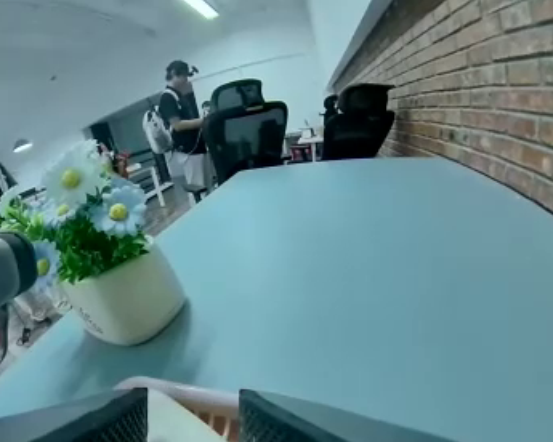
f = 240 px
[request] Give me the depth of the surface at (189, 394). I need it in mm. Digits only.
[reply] 115
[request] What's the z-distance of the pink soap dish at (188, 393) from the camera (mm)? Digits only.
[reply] 116
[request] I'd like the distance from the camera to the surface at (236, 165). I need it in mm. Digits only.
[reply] 1342
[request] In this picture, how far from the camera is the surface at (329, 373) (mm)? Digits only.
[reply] 154
